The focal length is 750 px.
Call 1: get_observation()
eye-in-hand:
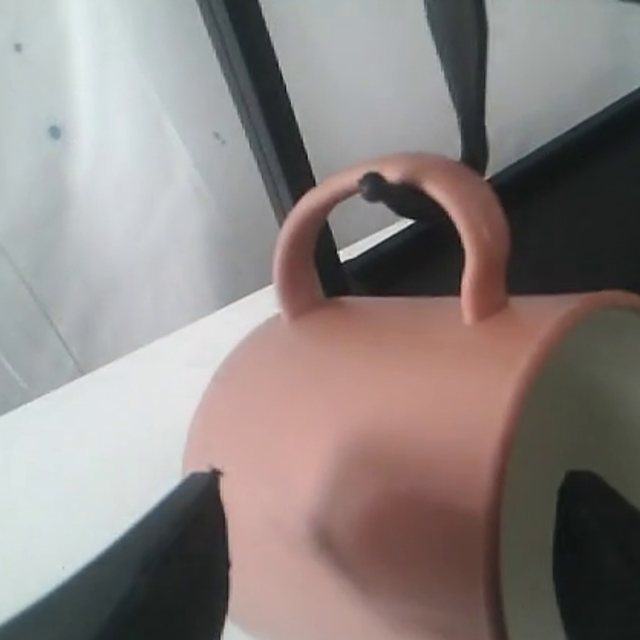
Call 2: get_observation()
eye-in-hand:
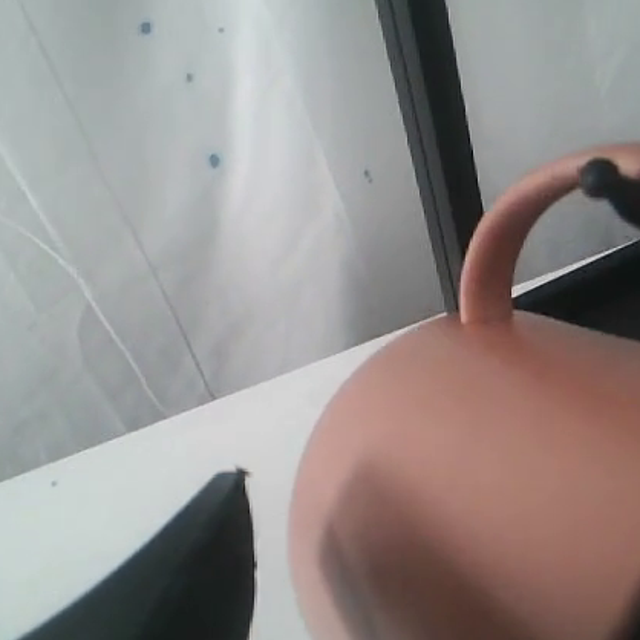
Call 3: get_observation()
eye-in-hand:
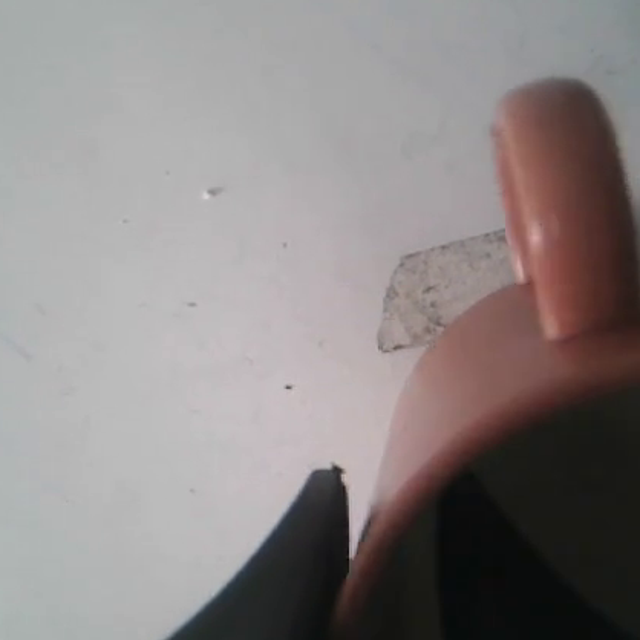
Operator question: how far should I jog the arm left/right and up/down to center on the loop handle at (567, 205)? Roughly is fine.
right by 2 cm / up by 6 cm
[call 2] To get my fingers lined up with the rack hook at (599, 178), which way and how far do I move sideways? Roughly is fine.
right by 3 cm
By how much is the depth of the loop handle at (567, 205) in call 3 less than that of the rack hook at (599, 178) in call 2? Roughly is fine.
2 cm
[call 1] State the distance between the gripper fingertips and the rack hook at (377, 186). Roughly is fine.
around 6 cm
